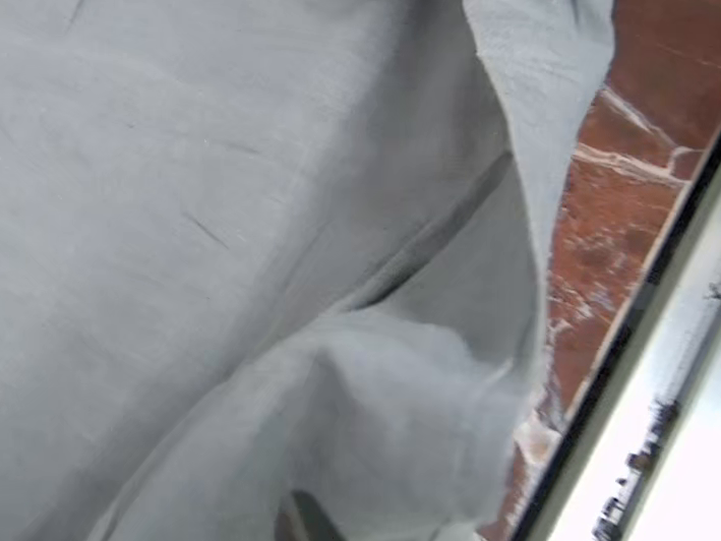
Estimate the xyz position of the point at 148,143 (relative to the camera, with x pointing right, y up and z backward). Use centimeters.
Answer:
(-10.0, 5.6, -32.1)

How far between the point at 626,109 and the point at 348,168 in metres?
0.124

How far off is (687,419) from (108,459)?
0.670 ft

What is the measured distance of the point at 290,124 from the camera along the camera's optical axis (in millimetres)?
330

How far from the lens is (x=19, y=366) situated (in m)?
0.269

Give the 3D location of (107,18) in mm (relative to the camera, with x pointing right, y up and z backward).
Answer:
(-137, 130, -352)

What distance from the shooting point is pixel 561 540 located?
27.9 centimetres

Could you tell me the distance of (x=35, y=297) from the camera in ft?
0.932

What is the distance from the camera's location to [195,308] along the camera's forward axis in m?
0.292

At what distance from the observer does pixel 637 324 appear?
314mm

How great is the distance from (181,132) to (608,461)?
7.99 inches

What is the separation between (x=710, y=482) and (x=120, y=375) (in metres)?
0.203

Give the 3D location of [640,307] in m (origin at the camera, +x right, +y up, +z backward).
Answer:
(0.098, -0.009, -0.317)

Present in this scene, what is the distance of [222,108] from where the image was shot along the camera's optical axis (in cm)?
33.1

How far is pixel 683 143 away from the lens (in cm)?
35.0

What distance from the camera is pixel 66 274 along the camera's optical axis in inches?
11.45
